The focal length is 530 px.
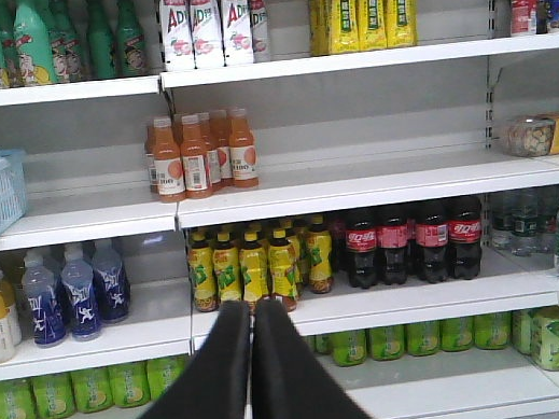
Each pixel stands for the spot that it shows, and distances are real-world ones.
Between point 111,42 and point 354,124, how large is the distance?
2.223 ft

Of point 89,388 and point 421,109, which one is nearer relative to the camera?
point 89,388

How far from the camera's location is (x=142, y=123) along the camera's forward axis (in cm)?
141.3

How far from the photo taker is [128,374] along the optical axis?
1362mm

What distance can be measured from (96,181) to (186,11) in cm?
55.0

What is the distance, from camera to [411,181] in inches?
49.62

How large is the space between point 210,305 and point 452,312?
23.12 inches

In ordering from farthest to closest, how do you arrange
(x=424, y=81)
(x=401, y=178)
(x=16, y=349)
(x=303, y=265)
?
(x=424, y=81) → (x=303, y=265) → (x=401, y=178) → (x=16, y=349)

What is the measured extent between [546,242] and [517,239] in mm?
85

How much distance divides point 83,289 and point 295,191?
0.52m

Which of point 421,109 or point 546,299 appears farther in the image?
point 421,109

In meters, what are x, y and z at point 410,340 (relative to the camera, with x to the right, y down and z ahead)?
(0.364, 0.367, 1.517)

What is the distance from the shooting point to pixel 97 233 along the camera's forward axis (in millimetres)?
985

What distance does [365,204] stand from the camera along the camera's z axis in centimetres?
119.5

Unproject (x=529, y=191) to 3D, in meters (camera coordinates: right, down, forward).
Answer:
(0.669, -0.049, 1.482)

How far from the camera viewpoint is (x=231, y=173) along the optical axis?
1361 mm

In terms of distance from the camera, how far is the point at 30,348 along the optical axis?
1069 mm

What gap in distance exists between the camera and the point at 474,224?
1367 mm

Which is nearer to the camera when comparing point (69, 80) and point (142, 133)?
point (69, 80)

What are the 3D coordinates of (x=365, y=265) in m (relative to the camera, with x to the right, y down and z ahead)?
(0.219, 0.144, 1.381)

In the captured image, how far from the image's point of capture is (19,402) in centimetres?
112.8

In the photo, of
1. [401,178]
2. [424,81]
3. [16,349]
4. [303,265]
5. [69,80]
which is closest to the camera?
[16,349]

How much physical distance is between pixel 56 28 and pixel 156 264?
68.9 centimetres
